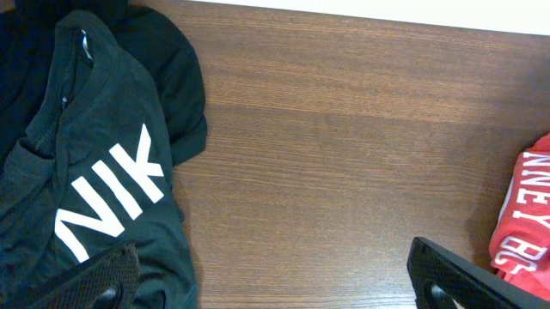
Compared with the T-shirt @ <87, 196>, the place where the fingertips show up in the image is lower.
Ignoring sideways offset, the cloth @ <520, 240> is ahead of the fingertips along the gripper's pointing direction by 6.9 inches.
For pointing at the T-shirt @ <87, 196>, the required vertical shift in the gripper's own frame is down.
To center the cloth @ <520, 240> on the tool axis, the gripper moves 11.3 inches to the right and 6.3 inches down.
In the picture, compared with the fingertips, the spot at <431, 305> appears lower.
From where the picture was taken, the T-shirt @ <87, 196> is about 13.1 inches away.
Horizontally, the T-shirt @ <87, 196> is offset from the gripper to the left.
